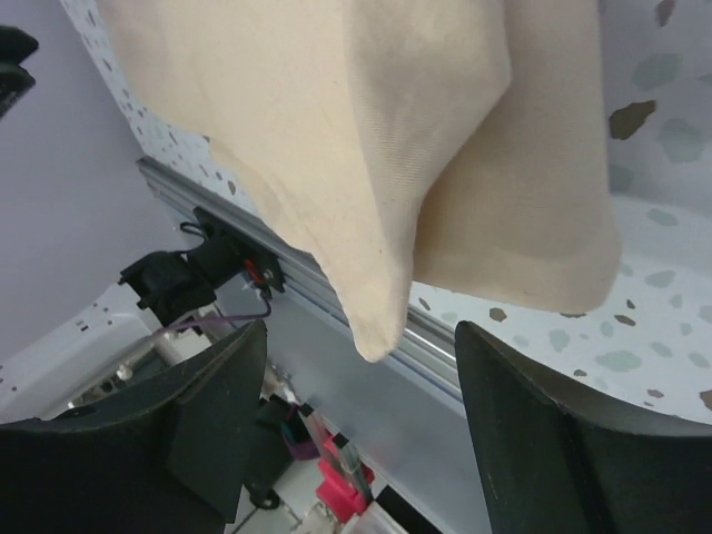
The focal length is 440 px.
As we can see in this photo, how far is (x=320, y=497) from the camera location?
1081mm

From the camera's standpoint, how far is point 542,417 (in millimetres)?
75

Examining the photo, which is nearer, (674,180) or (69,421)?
(69,421)

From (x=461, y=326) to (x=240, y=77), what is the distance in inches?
6.94

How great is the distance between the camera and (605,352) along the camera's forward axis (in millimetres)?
257

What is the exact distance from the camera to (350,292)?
22.9cm

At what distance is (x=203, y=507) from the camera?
0.087 metres

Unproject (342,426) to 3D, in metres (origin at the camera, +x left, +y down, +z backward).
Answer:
(0.045, 0.300, -0.859)

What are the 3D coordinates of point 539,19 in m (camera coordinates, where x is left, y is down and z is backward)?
(-0.050, -0.073, -0.123)

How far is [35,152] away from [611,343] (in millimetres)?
778

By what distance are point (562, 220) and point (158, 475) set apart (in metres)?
0.141

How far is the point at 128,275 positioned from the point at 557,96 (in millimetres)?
540

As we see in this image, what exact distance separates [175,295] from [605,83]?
1.665ft

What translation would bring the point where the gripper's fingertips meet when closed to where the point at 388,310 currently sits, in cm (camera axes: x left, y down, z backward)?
(-1.2, -0.2, -4.2)

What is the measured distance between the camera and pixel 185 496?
79 mm

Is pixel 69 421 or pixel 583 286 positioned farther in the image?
pixel 583 286

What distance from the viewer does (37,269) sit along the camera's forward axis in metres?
0.712

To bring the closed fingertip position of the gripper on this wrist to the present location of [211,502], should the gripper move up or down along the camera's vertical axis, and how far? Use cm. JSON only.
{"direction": "down", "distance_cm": 3.0}

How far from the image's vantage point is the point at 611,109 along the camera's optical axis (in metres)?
0.175

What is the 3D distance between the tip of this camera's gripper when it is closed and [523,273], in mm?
67

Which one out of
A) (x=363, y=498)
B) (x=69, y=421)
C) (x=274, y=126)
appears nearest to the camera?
(x=69, y=421)

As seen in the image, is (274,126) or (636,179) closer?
(636,179)

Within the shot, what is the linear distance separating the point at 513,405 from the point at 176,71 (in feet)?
0.894

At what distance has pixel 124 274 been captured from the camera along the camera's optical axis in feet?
1.772

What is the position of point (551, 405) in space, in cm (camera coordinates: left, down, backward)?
(-3.2, 2.3, -7.5)

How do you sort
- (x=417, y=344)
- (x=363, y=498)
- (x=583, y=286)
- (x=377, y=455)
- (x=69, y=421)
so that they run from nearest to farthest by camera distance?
(x=69, y=421) < (x=583, y=286) < (x=417, y=344) < (x=377, y=455) < (x=363, y=498)

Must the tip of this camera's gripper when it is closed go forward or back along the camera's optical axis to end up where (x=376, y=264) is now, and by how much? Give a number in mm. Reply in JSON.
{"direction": "forward", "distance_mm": 56}
